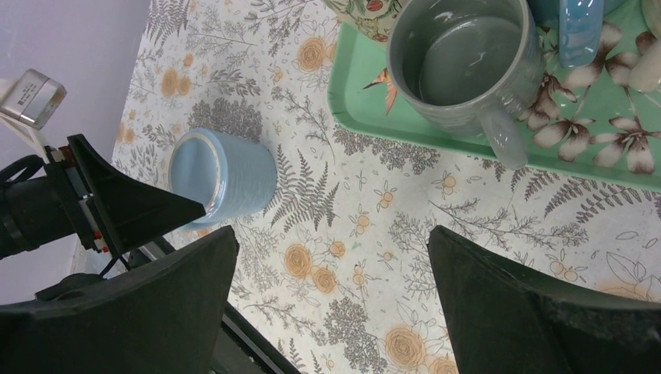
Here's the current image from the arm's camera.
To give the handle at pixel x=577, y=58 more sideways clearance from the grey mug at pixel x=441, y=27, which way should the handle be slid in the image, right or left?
Right
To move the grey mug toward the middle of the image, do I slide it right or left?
Left
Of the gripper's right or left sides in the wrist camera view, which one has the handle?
Right
